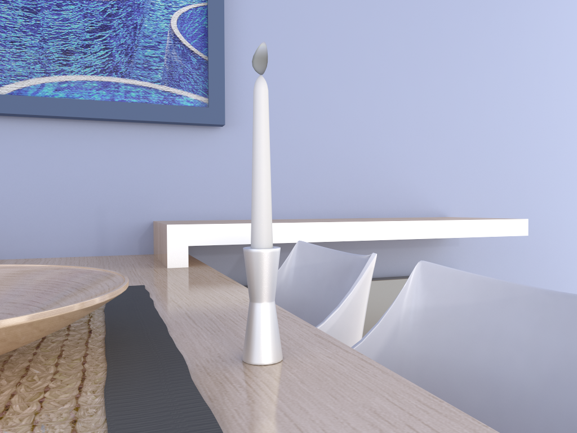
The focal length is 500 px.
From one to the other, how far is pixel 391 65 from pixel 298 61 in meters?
0.43

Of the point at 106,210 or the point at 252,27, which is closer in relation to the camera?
the point at 106,210

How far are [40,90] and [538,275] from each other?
90.9 inches

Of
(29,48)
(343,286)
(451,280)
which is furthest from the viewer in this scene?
(29,48)

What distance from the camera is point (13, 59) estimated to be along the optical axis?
5.29ft

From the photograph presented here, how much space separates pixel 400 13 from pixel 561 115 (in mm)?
1003

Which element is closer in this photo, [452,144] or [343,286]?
[343,286]

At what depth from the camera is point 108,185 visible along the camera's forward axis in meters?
1.78

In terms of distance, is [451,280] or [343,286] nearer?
[451,280]

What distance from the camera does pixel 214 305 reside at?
33.7 inches

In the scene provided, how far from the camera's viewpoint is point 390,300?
81.9 inches

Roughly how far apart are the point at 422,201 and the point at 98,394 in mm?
1949

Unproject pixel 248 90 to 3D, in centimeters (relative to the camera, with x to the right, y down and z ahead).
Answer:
(-15, -49, 195)

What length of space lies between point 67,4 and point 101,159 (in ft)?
1.71

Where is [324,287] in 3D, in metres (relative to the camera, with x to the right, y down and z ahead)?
(0.10, 0.19, 1.32)

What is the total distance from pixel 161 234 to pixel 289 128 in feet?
2.39

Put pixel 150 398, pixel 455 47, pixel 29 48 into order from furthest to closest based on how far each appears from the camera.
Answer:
pixel 455 47 > pixel 29 48 > pixel 150 398

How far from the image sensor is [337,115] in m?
2.08

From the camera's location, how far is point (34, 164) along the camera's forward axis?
5.57ft

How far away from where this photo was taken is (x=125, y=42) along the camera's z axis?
5.66 feet

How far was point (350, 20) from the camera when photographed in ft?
6.86

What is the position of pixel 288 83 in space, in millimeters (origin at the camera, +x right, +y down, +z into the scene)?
(-1, -531, 2001)

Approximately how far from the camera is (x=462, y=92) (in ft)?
7.50
